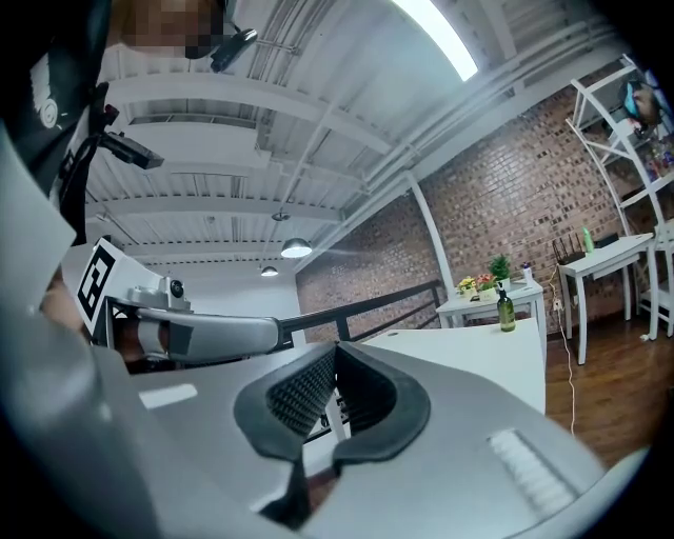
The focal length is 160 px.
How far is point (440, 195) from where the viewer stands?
144.5cm

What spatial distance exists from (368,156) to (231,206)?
1.969m

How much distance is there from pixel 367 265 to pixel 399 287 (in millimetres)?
682

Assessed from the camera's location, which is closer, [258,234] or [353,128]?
[353,128]

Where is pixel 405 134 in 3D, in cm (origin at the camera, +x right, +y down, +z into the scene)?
(74.4, -148.5, 141.5)

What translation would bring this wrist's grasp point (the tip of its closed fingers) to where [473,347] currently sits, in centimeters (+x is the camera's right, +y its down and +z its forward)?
(35.2, 15.4, 21.1)

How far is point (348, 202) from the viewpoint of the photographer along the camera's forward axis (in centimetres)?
275.4

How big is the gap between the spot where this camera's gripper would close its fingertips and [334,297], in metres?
3.436

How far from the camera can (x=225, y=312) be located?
3793mm

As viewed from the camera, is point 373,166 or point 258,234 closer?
point 373,166

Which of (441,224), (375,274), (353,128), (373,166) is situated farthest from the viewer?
(375,274)

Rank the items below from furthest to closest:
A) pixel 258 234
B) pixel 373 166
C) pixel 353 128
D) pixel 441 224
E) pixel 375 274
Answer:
pixel 258 234, pixel 375 274, pixel 373 166, pixel 441 224, pixel 353 128

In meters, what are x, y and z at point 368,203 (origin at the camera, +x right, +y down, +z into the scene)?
(0.418, -0.921, 2.213)

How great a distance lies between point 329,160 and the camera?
1.725 meters

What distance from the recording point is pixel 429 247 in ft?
5.375

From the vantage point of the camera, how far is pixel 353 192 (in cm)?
247.5

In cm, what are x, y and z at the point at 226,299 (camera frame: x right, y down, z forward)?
(-308.6, 88.1, 388.5)

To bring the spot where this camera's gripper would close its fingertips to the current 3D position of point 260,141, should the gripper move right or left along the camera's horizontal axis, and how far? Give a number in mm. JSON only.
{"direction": "left", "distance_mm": 768}

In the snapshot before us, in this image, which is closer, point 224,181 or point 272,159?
point 272,159

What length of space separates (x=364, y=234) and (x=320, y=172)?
117.0 centimetres

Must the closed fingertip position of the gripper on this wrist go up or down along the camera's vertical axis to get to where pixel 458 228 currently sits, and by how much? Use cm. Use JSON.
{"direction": "up", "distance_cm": 43.0}

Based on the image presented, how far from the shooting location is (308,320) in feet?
2.431

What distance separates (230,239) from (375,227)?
10.286ft

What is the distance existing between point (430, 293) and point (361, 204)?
172.6 centimetres

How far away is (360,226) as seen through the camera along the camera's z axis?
2.585m

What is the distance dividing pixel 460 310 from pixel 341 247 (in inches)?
96.57

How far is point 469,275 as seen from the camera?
4.256ft
